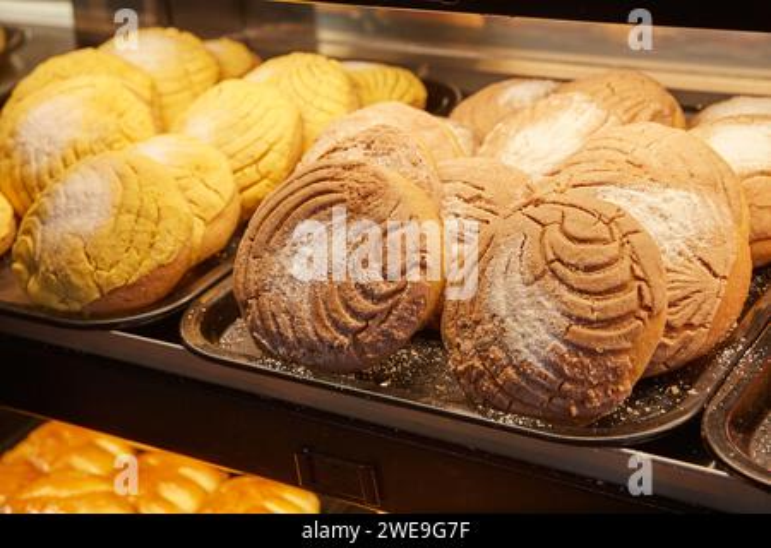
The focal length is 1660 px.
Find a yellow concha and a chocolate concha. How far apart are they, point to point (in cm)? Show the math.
Yellow concha: at (105, 237), depth ≈ 94.7 cm
Chocolate concha: at (559, 310), depth ≈ 80.3 cm
Offset across the image ≈ 24.7 cm
Depth offset = 94.7 - 80.3 = 14.4 cm
Straight-line distance = sqrt(offset across the image^2 + depth offset^2) = sqrt(24.7^2 + 14.4^2) = 28.6 cm
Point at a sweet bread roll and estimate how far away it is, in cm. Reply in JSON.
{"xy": [677, 226], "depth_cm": 83.7}
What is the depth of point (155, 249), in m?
0.946
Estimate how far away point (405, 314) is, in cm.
84.9
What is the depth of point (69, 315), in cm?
95.3
